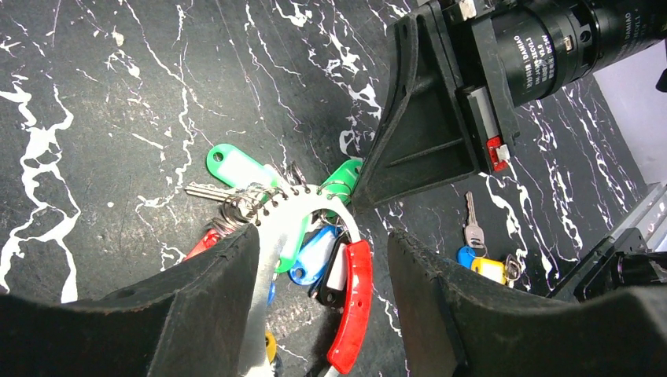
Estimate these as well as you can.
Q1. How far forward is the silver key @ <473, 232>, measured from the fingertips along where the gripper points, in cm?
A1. Approx. 8.5 centimeters.

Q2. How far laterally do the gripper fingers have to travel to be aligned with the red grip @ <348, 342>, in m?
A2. Estimate: 0.016 meters right.

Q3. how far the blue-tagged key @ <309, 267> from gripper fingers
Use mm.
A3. It's 75 millimeters.

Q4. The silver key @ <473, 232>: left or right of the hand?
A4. Looks like right.

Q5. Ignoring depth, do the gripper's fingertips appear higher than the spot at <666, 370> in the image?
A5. Yes.

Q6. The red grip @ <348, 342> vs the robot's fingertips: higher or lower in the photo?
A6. In the photo, the red grip @ <348, 342> appears lower than the robot's fingertips.

